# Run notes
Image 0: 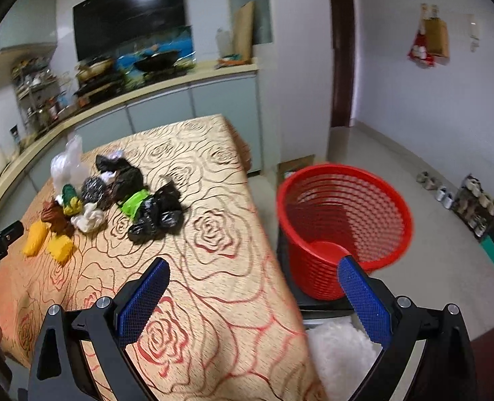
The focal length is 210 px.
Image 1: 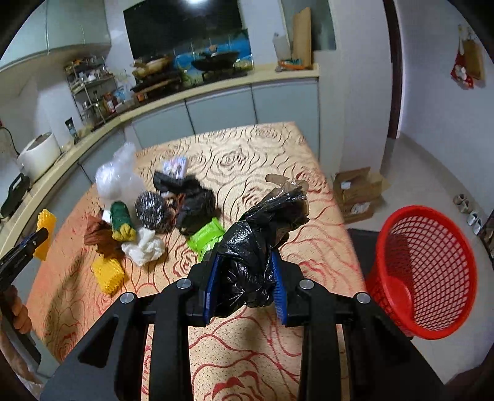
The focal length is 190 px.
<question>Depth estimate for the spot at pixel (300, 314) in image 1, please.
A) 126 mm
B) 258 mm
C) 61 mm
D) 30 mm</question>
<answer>C) 61 mm</answer>
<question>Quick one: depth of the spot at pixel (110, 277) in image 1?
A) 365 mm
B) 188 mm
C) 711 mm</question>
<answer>B) 188 mm</answer>
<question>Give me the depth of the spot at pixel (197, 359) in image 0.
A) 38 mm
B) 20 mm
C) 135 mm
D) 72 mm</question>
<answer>C) 135 mm</answer>
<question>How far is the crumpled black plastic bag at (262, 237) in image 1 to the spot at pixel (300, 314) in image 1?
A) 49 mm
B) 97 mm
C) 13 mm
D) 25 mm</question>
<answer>A) 49 mm</answer>
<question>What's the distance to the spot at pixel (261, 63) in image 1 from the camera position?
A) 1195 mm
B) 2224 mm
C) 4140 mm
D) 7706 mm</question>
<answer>A) 1195 mm</answer>
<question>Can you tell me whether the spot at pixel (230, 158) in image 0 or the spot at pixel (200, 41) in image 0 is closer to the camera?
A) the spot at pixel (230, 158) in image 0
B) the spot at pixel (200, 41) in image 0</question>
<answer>A) the spot at pixel (230, 158) in image 0</answer>
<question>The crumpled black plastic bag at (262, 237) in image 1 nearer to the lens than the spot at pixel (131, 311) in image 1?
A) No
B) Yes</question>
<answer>A) No</answer>
